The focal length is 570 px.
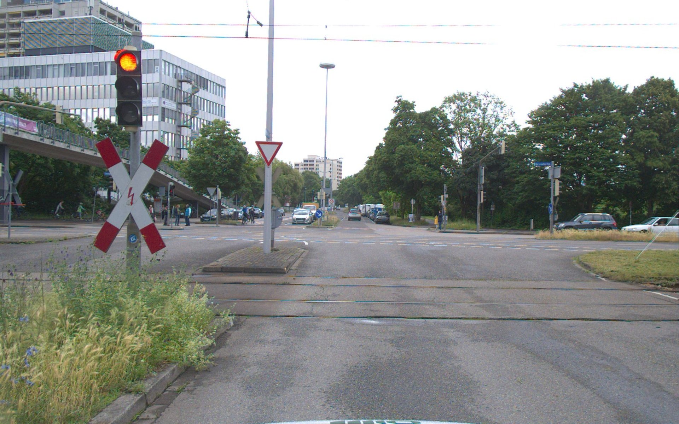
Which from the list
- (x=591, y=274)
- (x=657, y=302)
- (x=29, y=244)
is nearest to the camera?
(x=657, y=302)

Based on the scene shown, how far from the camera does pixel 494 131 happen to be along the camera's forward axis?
68445 mm

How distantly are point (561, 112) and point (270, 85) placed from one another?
47637 millimetres

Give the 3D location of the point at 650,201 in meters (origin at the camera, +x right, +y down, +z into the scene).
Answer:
(29.61, -0.60, 55.26)

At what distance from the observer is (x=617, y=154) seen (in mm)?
50475

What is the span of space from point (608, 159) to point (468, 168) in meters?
13.9

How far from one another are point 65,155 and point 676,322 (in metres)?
44.3

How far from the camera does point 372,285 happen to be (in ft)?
38.8

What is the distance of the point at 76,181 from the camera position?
5738cm

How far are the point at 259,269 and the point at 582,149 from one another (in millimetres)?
47383

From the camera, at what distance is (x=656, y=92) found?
2089 inches

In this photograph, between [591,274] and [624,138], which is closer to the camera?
[591,274]

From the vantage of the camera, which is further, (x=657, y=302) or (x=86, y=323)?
(x=657, y=302)

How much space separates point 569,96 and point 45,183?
182ft

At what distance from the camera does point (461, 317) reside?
8.35m

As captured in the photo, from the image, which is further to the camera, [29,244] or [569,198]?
[569,198]

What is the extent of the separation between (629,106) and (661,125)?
3383 mm

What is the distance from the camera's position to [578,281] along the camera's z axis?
43.4 feet

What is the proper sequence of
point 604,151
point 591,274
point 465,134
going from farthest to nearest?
point 465,134, point 604,151, point 591,274

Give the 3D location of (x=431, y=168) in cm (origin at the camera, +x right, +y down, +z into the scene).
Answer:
(977, -434, 6460)

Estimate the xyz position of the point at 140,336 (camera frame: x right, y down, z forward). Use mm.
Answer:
(-1812, 1079, 5064)

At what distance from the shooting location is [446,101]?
223 feet

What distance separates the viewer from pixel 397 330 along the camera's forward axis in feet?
23.4
